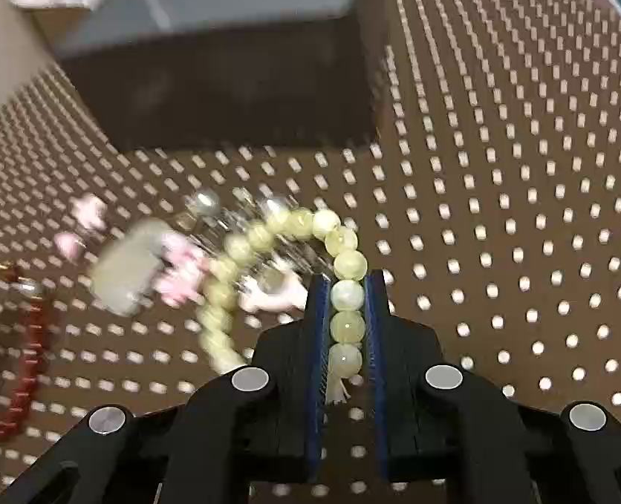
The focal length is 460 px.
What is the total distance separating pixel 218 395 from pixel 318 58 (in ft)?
0.41

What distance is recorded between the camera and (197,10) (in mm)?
161

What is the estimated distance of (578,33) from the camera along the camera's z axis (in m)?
0.20

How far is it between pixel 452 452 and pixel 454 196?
0.12 meters

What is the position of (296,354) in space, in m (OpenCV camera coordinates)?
(-0.003, 0.021, 0.093)

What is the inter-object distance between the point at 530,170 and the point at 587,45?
0.340 ft

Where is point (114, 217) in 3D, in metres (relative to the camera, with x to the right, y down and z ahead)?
(-0.095, -0.014, 0.208)

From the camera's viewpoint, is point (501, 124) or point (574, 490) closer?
point (574, 490)

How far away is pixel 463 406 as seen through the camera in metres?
0.07

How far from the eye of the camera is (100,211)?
0.674 feet

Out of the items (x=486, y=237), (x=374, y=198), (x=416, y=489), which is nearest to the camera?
(x=416, y=489)

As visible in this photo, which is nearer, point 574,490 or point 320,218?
point 574,490

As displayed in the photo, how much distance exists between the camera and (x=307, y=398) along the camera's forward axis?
3.19 inches

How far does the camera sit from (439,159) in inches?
7.22

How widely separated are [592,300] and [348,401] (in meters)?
0.09

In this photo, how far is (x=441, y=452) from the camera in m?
0.07

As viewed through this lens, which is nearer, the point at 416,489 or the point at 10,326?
the point at 416,489

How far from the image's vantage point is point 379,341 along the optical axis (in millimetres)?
95

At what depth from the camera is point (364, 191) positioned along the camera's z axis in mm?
184

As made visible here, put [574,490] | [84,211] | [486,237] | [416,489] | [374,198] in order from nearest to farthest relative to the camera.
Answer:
[574,490] < [416,489] < [486,237] < [374,198] < [84,211]

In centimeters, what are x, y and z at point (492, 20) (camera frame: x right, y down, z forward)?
(10.5, -13.1, 22.5)

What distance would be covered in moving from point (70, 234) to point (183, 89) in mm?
88

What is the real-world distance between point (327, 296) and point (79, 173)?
0.19 m
